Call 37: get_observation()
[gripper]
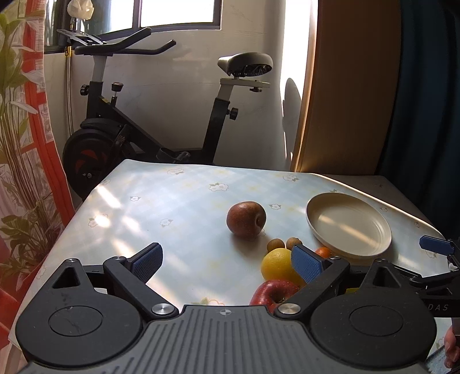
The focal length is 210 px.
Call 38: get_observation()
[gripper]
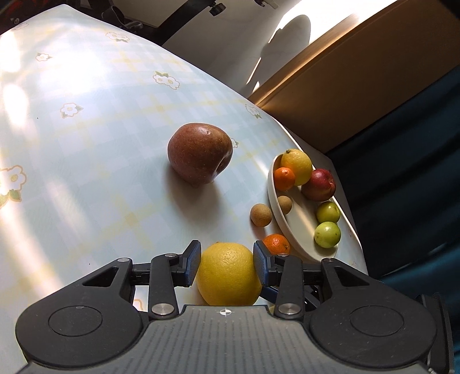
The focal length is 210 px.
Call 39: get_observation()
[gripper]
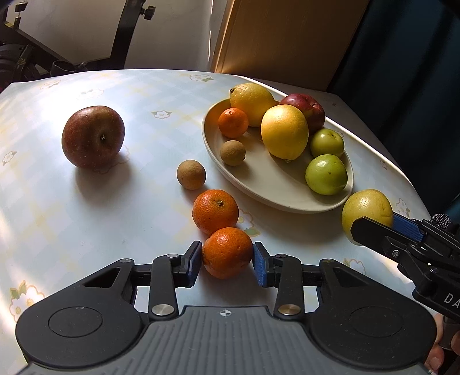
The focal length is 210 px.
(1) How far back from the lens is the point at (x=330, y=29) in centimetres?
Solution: Somewhere near 34.2 centimetres.
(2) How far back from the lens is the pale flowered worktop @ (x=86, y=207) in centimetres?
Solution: 16.1 centimetres, roughly.
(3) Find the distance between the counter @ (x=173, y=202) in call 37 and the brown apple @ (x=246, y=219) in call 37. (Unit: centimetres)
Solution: 18.0 centimetres or so.
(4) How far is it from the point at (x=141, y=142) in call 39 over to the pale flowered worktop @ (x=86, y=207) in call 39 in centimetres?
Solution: Roughly 9.8 centimetres.
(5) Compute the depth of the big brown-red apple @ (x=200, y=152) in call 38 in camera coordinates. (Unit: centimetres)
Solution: Around 18.6 centimetres.
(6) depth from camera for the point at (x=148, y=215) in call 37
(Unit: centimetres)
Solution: The point at (x=148, y=215) in call 37 sits about 39.2 centimetres away.
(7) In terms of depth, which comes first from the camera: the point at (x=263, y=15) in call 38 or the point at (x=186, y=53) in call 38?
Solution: The point at (x=263, y=15) in call 38, I think.
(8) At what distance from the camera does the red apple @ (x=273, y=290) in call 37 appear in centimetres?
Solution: The depth is 21.3 centimetres.
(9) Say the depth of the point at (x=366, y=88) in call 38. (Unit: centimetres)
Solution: It's 41.7 centimetres away.
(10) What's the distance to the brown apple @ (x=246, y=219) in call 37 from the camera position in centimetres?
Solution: About 32.8 centimetres.
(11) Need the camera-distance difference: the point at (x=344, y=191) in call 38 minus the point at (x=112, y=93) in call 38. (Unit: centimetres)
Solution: The point at (x=344, y=191) in call 38 sits 44.8 centimetres further back.
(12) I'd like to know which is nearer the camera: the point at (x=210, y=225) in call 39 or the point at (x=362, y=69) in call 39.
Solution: Pretty sure it's the point at (x=210, y=225) in call 39.
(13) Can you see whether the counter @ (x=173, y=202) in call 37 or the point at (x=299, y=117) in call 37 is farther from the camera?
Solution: The point at (x=299, y=117) in call 37 is more distant.
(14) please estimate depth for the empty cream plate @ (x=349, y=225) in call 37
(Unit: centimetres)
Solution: That's 38.6 centimetres.
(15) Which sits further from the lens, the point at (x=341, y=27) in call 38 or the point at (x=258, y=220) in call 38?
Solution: That would be the point at (x=341, y=27) in call 38.
